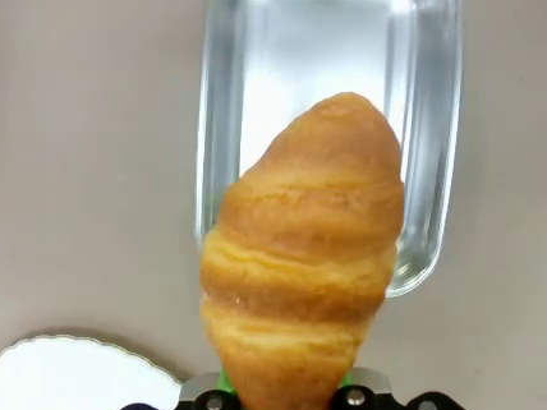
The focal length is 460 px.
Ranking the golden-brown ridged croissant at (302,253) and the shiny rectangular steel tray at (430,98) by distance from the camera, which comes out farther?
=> The shiny rectangular steel tray.
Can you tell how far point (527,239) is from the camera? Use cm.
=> That's 28.8 cm.
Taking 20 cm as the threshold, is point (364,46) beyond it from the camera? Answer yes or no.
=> Yes
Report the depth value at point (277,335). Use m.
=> It's roughly 0.107 m from the lens.
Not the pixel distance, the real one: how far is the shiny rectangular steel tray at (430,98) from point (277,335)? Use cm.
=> Best guess: 18.6 cm.
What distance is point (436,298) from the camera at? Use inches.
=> I'd estimate 11.7 in.
